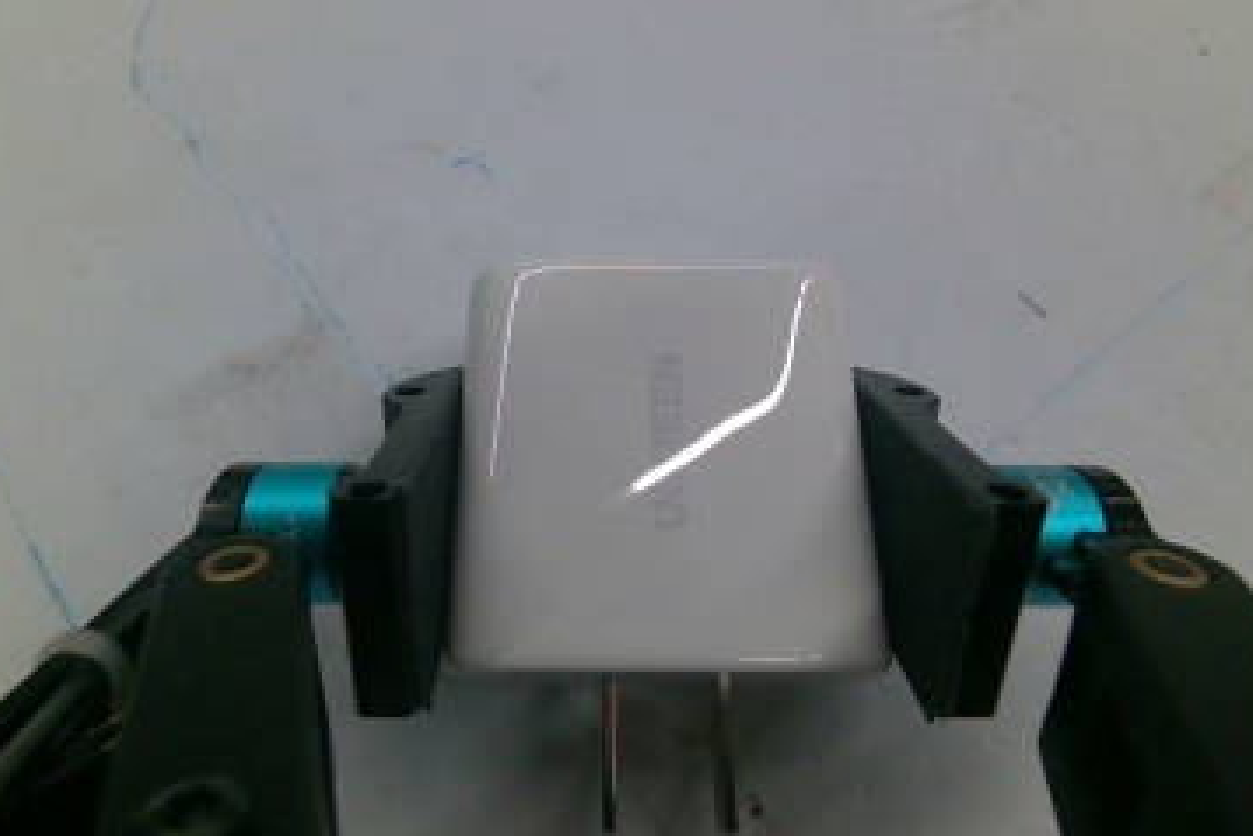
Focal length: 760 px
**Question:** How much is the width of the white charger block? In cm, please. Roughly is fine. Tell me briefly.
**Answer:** Around 5 cm, I'd say.

